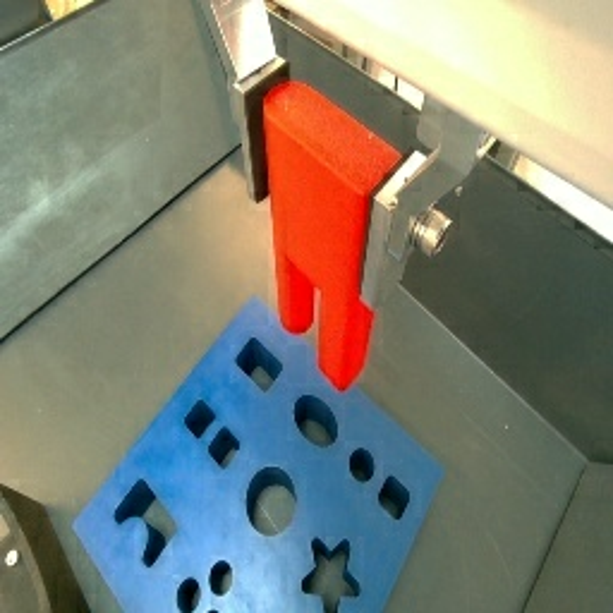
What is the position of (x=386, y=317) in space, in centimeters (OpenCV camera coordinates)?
(10.6, 1.0, 45.4)

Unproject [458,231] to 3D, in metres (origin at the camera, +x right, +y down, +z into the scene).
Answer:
(0.165, -0.059, 0.387)

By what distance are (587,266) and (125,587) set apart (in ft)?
1.41

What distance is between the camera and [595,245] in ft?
1.01

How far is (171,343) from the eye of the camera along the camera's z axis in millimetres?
446

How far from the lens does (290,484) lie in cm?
33.9

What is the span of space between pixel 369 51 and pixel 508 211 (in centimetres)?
31.3

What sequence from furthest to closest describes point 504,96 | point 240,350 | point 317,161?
point 240,350 → point 317,161 → point 504,96

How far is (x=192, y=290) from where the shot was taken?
1.565 feet

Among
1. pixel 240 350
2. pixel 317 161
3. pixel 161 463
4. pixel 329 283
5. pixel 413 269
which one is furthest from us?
pixel 413 269

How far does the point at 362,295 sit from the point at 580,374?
1.088 ft

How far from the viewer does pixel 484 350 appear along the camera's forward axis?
41.9 cm

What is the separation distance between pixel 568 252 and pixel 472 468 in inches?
6.99

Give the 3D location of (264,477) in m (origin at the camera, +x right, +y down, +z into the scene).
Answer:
(-0.033, 0.120, 0.349)

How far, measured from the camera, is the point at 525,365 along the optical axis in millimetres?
390

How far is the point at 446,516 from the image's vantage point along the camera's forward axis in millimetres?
359

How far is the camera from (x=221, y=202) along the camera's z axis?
1.777ft

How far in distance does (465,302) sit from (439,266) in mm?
41

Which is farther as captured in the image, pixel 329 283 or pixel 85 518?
pixel 85 518

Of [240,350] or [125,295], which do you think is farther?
[125,295]

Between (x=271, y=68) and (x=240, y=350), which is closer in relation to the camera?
(x=271, y=68)

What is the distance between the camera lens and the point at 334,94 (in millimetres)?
432

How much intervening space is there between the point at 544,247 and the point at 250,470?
0.30 meters
